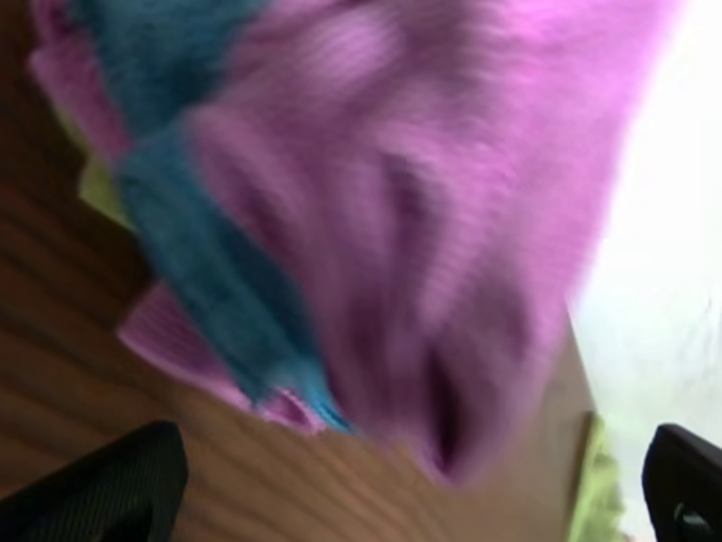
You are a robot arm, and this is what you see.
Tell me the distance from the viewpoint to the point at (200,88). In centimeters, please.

Close to 10.3 cm.

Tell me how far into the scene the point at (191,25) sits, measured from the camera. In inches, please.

About 4.0 in from the camera.

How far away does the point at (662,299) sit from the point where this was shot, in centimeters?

Roughly 50.2 cm from the viewpoint.

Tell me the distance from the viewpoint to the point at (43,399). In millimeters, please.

Roughly 140 mm.

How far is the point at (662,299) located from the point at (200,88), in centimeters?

The distance is about 53.6 cm.

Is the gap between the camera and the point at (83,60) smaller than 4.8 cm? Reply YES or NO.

NO.

